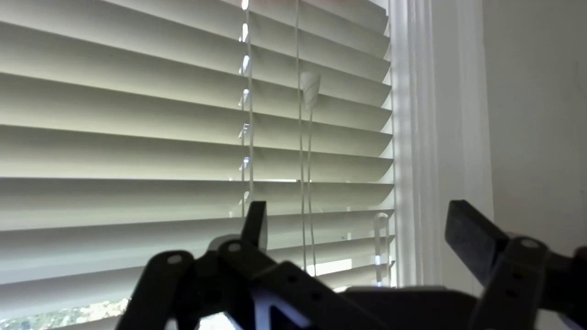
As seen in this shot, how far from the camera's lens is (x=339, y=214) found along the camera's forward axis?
26.6cm

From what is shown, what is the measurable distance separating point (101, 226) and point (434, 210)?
0.23m

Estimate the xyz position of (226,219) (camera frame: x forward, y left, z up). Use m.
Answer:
(0.210, 0.043, -0.032)

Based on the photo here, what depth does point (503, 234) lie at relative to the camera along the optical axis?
0.13 metres

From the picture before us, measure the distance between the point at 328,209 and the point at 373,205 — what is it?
41 millimetres

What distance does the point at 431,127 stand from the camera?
26.9 centimetres

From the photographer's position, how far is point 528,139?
38.3 cm

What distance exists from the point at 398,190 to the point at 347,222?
0.155 ft

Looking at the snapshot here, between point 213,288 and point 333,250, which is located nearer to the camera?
point 213,288

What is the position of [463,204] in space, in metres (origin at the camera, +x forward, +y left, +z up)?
(0.150, -0.074, -0.016)

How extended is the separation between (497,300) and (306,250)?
0.17 metres

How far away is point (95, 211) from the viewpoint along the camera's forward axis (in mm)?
170

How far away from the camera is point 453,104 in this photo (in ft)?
0.94

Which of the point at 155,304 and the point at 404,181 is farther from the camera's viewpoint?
the point at 404,181

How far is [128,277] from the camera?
6.91 inches

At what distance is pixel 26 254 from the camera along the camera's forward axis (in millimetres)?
152

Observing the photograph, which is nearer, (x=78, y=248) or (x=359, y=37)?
(x=78, y=248)

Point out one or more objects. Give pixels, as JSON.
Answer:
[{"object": "small white tassel", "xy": [310, 89]}, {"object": "pale slatted blind", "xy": [138, 156]}, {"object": "clear hooked wand", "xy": [377, 244]}]
